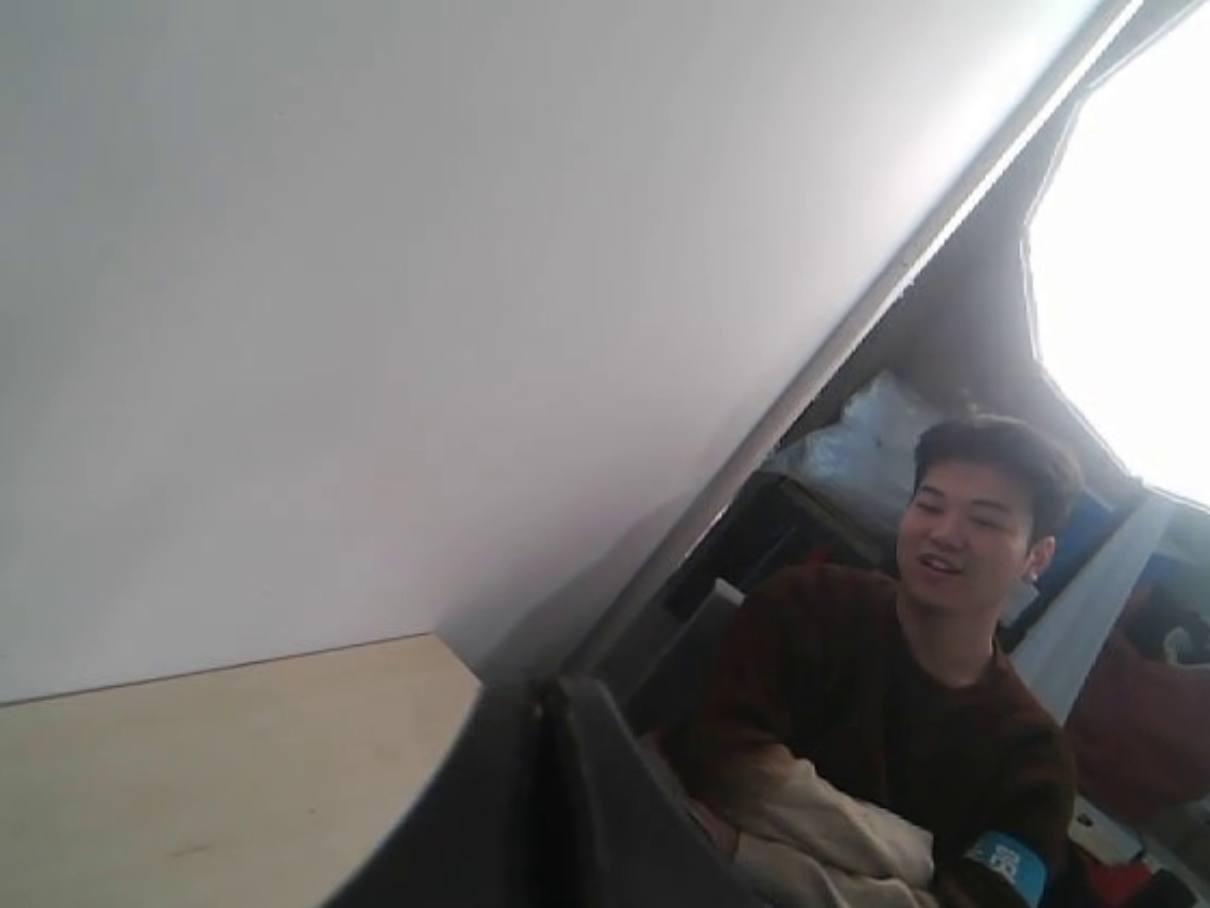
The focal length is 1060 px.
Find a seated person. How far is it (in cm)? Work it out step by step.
Pixel: (891, 712)
Endpoints: (701, 699), (1036, 699)
Size in pixels = 1036 - 701 = 335 px
Real size ≈ 42.1 cm
Depth = focal length · real size / size in pixels = 1060 · 42.1 / 335 = 133.2 cm
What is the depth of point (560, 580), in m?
1.33
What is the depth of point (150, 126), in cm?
48.6
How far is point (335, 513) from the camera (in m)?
0.83
